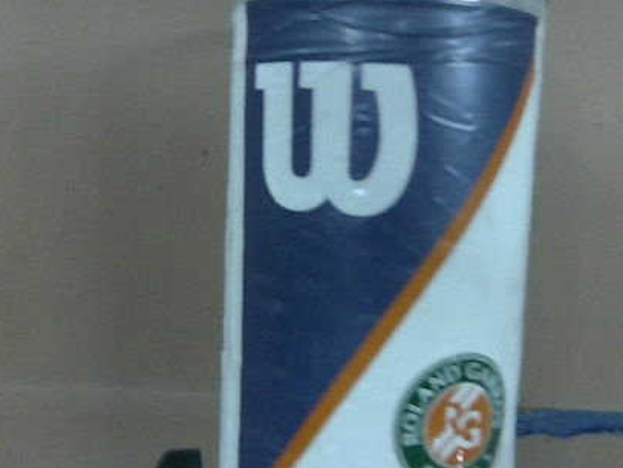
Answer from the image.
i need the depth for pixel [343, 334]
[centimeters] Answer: Around 14.1 cm.
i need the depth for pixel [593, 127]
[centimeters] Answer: Around 21.5 cm.
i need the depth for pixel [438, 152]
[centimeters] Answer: Around 13.6 cm.
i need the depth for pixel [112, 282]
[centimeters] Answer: Around 21.0 cm.
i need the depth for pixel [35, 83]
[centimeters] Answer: Around 20.2 cm.
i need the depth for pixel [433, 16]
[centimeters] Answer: Around 13.3 cm.
